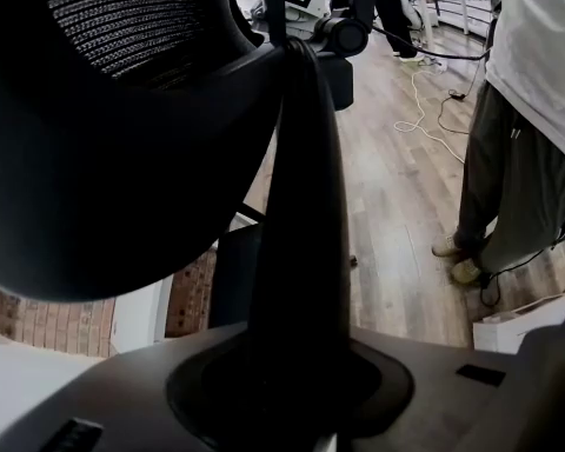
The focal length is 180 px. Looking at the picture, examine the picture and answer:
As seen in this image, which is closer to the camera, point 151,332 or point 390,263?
point 151,332

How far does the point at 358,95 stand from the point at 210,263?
2263mm

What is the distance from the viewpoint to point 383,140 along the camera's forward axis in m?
1.21

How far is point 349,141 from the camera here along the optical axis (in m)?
1.40

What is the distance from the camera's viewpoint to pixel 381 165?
1.14 m

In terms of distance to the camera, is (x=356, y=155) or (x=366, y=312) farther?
(x=356, y=155)

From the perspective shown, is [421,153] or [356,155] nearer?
[421,153]

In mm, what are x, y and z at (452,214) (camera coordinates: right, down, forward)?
(962, -70, 769)

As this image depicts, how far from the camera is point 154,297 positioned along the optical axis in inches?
19.96

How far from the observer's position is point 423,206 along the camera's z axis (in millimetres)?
884

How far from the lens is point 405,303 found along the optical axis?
75.2 cm

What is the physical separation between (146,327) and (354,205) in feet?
4.10

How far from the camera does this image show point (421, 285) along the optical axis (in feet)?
2.43

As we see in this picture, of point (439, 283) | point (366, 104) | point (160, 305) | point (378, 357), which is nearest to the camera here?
point (378, 357)

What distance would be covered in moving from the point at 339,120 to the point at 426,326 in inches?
71.11

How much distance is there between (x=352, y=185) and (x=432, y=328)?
101.1 centimetres

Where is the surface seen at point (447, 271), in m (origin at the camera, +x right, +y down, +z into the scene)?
(0.846, 0.229, 0.689)

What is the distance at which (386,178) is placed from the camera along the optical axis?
1.08m

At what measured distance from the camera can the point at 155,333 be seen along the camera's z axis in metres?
0.47

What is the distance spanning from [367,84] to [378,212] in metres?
1.70

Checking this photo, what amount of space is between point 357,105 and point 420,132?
0.77 m

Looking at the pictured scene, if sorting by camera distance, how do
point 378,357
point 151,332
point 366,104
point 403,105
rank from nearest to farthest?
point 378,357, point 151,332, point 403,105, point 366,104

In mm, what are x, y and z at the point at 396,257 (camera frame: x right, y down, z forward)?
(628, 171, 870)
